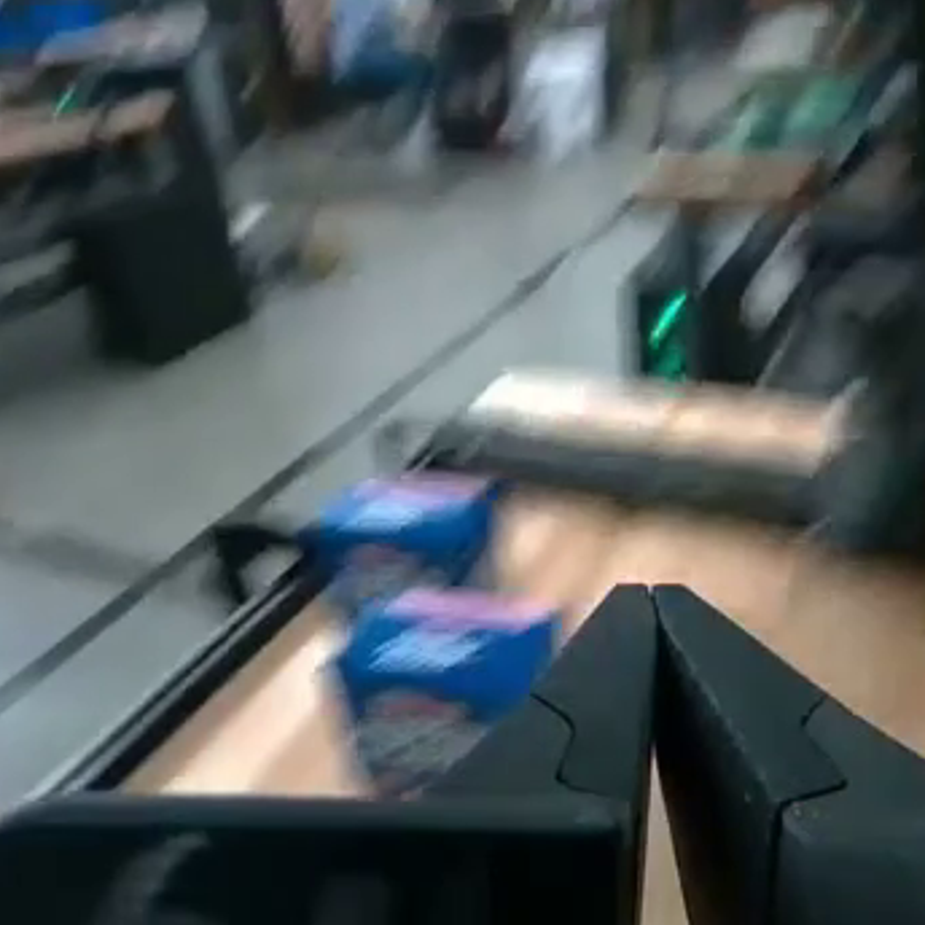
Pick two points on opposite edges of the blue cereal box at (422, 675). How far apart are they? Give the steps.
Actual size ~ 7.9 cm
Edge pixels: (356, 737), (508, 597)
Apparent size = sqrt((508 - 356)**2 + (737 - 597)**2) = 207 px
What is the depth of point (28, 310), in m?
3.533
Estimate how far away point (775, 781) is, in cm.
6.1
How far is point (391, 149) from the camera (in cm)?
483.4
